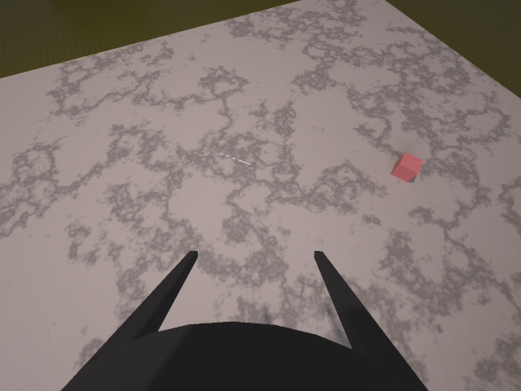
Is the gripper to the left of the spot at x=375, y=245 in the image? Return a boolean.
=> true
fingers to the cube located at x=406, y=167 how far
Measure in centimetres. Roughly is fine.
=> Right now, the cube located at x=406, y=167 is 34 cm from the gripper tips.
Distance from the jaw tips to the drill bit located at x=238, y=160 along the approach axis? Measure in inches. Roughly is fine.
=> The fingertips would draw level with the drill bit located at x=238, y=160 after a forward move of 11 in.
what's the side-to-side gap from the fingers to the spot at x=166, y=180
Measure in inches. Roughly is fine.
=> The lateral shift required before the jaws line up with the spot at x=166, y=180 is 6 in left.
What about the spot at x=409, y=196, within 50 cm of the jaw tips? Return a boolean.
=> true
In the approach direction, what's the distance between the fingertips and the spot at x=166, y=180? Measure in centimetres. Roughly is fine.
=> For the fingertips to be even with the spot at x=166, y=180, the arm must advance 26 cm.
